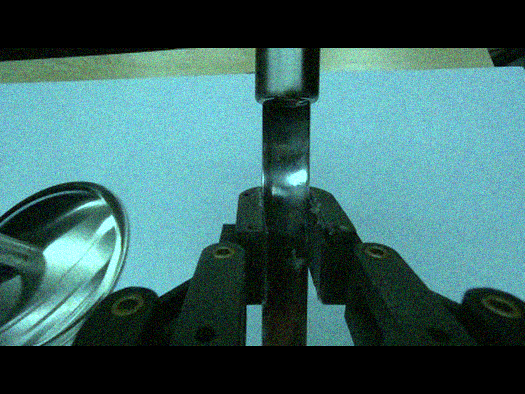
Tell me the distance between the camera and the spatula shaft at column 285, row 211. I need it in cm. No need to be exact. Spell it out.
Nine centimetres
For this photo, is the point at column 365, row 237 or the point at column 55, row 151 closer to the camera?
The point at column 365, row 237
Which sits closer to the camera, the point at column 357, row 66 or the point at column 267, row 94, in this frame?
The point at column 267, row 94
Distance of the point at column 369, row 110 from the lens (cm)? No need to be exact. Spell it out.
Twenty-three centimetres
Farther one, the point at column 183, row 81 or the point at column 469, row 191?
The point at column 183, row 81
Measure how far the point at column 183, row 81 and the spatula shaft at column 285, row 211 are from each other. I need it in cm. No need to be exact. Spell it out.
Twenty-six centimetres
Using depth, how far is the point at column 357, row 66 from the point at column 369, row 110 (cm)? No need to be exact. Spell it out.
Nine centimetres
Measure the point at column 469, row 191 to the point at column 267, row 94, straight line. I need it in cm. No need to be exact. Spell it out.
Seventeen centimetres
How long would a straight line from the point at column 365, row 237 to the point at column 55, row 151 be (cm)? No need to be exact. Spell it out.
Thirty-one centimetres
